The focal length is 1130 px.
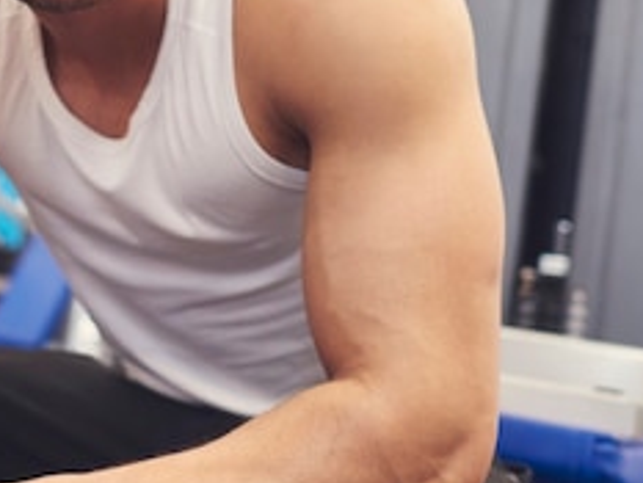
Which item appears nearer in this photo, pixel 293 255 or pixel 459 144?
pixel 459 144

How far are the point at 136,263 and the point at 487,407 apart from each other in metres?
0.37

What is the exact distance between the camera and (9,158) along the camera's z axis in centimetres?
108

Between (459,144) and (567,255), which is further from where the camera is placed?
(567,255)

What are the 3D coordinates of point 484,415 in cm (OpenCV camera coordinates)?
(11, 12, 80)

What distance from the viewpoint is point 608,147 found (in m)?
2.04

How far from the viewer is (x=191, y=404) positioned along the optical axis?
1092 millimetres

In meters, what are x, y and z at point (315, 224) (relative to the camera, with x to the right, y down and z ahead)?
(-0.01, -0.01, 0.84)

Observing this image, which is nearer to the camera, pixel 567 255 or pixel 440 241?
pixel 440 241

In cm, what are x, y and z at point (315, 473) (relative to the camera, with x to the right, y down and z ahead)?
(-1, 15, 76)

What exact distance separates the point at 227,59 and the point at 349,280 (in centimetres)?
24

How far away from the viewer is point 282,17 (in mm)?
900

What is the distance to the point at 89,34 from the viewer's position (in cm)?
103

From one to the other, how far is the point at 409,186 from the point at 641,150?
1.30 meters

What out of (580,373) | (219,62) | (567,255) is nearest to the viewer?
(219,62)

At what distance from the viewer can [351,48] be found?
85 centimetres

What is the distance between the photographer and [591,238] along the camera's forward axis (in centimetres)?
204

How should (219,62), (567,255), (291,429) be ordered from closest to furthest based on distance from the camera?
(291,429), (219,62), (567,255)

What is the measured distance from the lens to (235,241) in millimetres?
989

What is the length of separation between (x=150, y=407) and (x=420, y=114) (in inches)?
16.7

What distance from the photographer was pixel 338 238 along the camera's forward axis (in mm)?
821

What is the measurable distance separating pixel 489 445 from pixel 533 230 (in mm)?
1488

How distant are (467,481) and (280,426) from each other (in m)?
0.13
